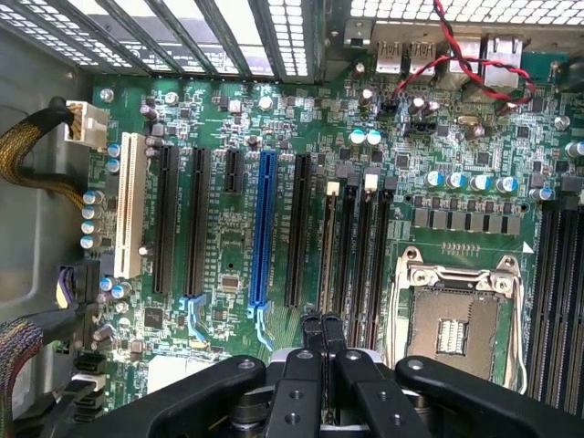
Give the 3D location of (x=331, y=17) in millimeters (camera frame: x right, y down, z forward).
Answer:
(19, -99, 171)

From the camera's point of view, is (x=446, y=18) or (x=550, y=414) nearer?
(x=550, y=414)

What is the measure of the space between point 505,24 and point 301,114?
0.11 meters

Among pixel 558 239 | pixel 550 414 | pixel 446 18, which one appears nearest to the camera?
pixel 550 414

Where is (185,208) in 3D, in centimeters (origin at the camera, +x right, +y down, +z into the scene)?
(-6.5, -0.9, 22.0)

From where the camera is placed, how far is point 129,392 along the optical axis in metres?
0.23

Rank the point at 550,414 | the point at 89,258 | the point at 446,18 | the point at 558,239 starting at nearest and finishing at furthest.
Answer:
the point at 550,414
the point at 446,18
the point at 558,239
the point at 89,258

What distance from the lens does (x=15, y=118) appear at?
7.05 inches

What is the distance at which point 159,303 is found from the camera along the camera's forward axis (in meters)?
0.23

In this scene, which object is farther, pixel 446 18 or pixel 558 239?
pixel 558 239

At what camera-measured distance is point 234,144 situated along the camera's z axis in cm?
21.7

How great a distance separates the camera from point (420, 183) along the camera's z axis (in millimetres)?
209

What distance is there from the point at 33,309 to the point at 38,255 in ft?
0.10

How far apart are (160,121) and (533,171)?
8.73 inches

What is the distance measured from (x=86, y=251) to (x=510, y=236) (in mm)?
257

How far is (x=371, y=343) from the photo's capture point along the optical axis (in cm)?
21.1

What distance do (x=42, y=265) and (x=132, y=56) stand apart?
0.13 metres

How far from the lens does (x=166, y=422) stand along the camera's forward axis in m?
0.08

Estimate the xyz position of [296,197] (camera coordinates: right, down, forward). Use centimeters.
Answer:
(0.3, -1.5, 20.6)

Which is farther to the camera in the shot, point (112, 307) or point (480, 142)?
point (112, 307)

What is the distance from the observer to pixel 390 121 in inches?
8.21

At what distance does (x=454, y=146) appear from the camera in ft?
0.68

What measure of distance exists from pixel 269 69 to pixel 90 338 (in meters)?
0.19
